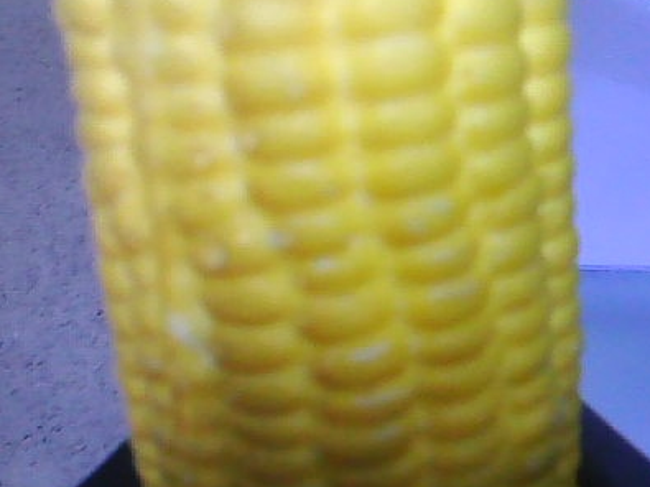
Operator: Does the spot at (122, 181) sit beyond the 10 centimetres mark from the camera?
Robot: No
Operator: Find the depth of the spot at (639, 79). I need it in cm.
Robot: 90.4 centimetres
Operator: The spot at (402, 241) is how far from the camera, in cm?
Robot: 7.1 centimetres
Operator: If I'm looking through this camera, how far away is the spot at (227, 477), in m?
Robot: 0.077 metres
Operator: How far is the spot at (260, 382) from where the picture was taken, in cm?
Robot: 7.4 centimetres
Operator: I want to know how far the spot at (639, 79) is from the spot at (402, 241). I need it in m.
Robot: 0.921 metres
